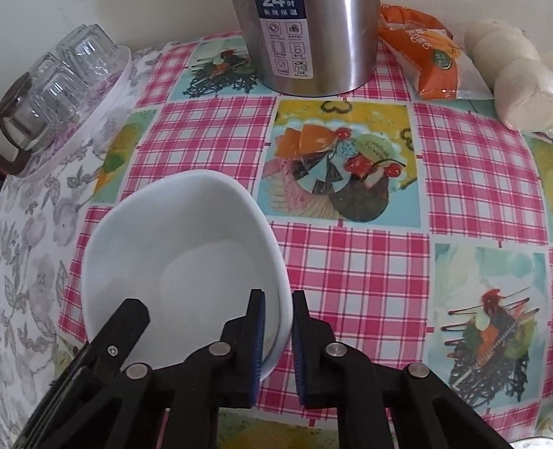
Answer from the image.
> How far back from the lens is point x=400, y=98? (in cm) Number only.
20.4
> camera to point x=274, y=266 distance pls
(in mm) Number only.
105
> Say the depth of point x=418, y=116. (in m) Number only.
0.193
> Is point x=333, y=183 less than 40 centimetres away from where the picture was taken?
yes
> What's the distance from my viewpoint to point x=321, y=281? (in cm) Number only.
16.1
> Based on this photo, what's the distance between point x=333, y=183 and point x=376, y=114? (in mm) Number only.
80
